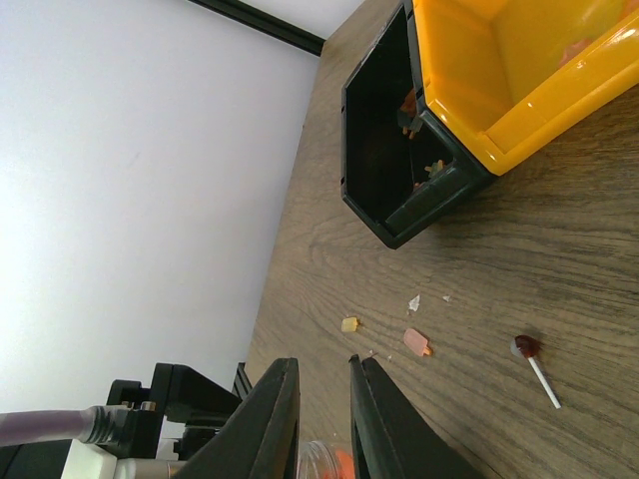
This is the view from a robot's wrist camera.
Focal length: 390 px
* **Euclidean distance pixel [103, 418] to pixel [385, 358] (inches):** 9.8
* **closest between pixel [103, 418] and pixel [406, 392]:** pixel [103, 418]
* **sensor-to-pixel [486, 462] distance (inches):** 9.7
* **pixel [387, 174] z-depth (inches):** 14.9
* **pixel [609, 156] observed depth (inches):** 8.6
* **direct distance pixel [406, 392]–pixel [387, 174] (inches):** 7.9
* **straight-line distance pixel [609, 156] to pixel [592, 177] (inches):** 0.5
